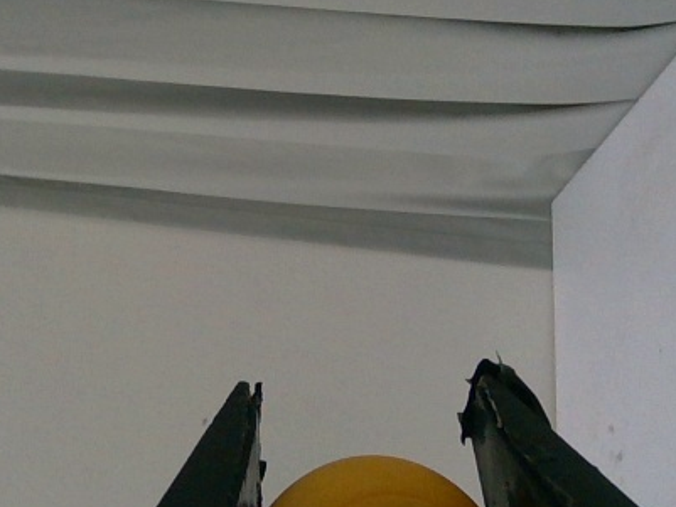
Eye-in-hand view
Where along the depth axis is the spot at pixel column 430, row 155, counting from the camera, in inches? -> 30.8 in.
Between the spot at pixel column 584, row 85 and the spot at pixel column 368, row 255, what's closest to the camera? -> The spot at pixel column 584, row 85, by the look of it.
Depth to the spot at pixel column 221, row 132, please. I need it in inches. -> Estimated at 27.7 in.
